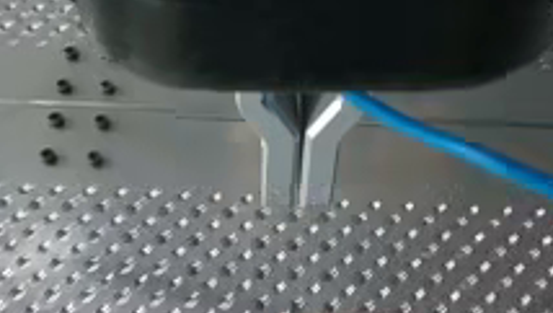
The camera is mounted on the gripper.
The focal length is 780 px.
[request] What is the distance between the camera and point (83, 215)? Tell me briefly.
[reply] 47.8 centimetres, roughly.
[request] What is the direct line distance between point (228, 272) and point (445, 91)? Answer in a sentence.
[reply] It comes to 20.4 centimetres.
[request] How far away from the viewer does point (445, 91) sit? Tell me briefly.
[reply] 55.1 centimetres from the camera.
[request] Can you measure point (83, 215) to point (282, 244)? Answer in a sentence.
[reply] The distance is about 12.3 centimetres.
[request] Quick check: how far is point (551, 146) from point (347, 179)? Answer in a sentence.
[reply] They're about 13.9 centimetres apart.
